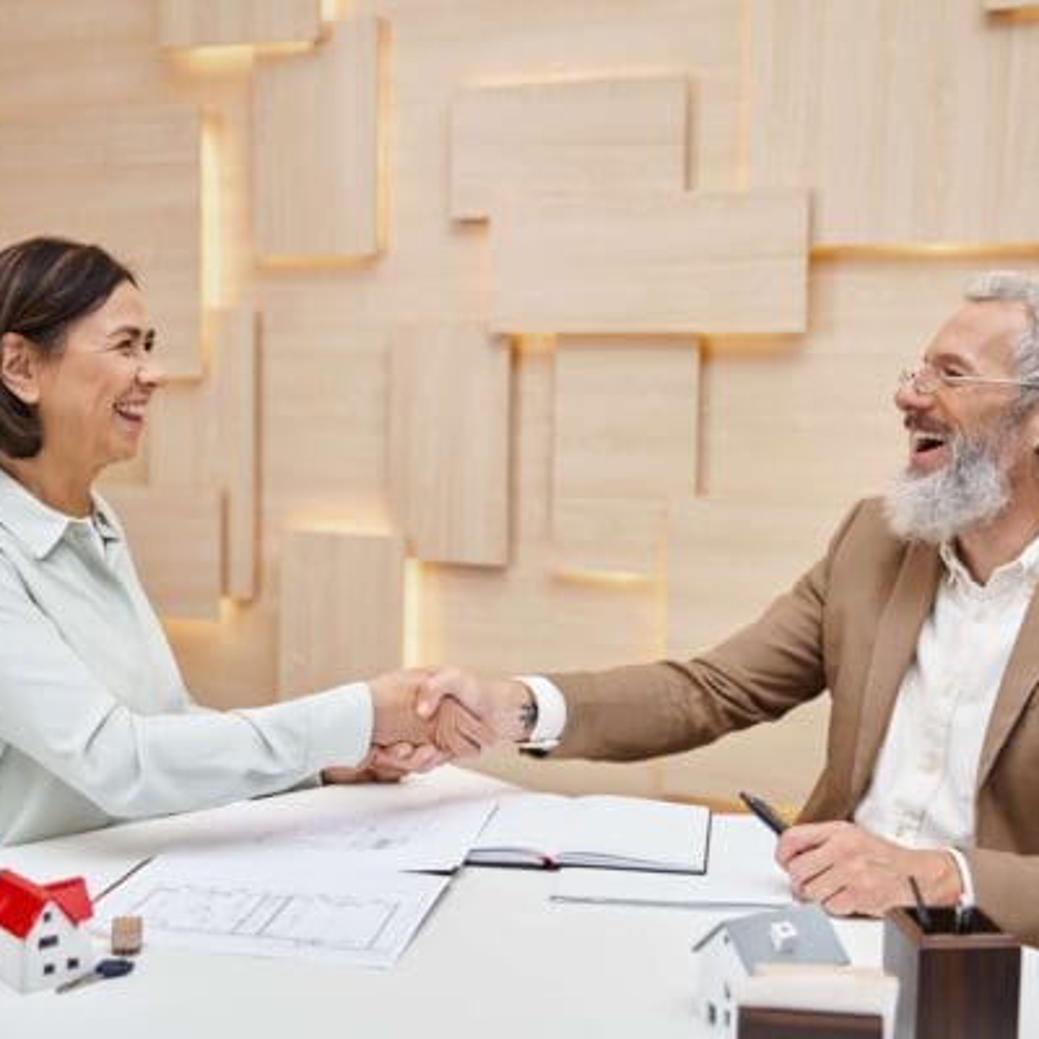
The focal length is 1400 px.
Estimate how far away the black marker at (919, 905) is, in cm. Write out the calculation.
Edge pixels: (907, 878), (936, 930)
True span across the view ≈ 4.8 cm
Span in pixels = sqrt((936 - 907)^2 + (930 - 878)^2) = 60 px
Depth = focal length * true span / span in pixels = 1400 * 4.8 / 60 = 112.0 cm
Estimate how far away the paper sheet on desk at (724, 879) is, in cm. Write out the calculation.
Edge pixels: (551, 887), (790, 887)
True span across the view ≈ 26.4 cm
Span in pixels = 790 - 551 = 239 px
Depth = focal length * true span / span in pixels = 1400 * 26.4 / 239 = 154.6 cm
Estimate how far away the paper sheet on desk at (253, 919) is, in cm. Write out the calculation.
Edge pixels: (104, 894), (424, 923)
True span across the view ≈ 33.2 cm
Span in pixels = sqrt((424 - 104)^2 + (923 - 894)^2) = 321 px
Depth = focal length * true span / span in pixels = 1400 * 33.2 / 321 = 144.8 cm
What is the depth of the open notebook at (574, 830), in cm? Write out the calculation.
Edge pixels: (481, 830), (709, 841)
True span across the view ≈ 27.8 cm
Span in pixels = sqrt((709 - 481)^2 + (841 - 830)^2) = 228 px
Depth = focal length * true span / span in pixels = 1400 * 27.8 / 228 = 170.7 cm
